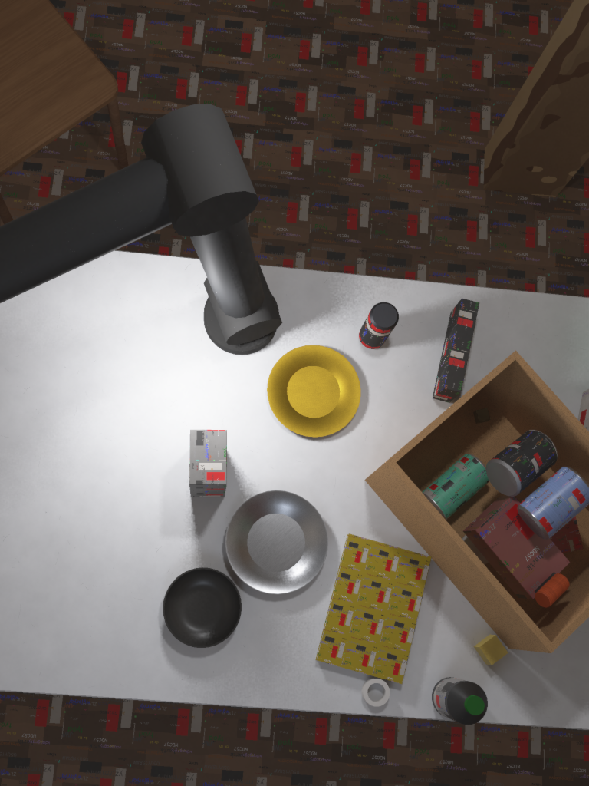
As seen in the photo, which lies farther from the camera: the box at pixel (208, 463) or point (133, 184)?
The box at pixel (208, 463)
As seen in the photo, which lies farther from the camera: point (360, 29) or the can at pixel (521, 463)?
Point (360, 29)
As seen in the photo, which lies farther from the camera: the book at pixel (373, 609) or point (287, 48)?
Point (287, 48)
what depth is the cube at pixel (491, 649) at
1.70m
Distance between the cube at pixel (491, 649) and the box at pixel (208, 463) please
0.61m
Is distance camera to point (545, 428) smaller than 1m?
No
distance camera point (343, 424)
1.79m
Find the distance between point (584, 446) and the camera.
1.64m
